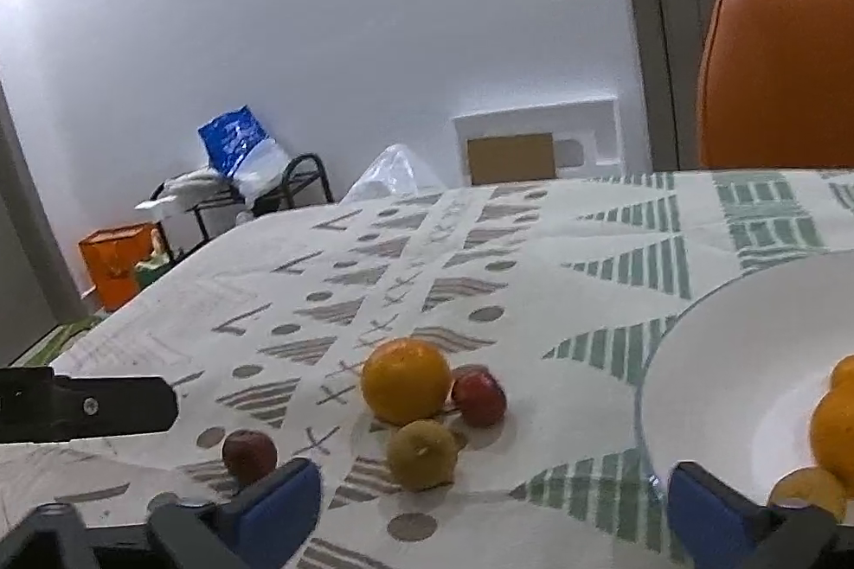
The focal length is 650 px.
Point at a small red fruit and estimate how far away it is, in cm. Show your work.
Pixel: (480, 396)
Edges: (465, 371), (492, 424)
Apparent size = sqrt((492 - 465)**2 + (424 - 371)**2) = 59 px
True size ~ 2.5 cm
Distance = focal length * true size / apparent size = 650 * 2.5 / 59 = 27.5 cm
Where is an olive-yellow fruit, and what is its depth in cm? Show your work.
Pixel: (421, 452)
Edges: (386, 455), (459, 455)
Apparent size = 459 - 386 = 73 px
True size ~ 2.8 cm
Distance = focal length * true size / apparent size = 650 * 2.8 / 73 = 24.9 cm
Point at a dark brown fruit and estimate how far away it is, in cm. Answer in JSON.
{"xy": [250, 455], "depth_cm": 26.4}
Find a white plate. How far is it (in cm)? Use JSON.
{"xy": [733, 366], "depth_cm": 24.5}
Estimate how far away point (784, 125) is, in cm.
63.0
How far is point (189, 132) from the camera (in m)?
2.062
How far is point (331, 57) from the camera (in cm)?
179.9
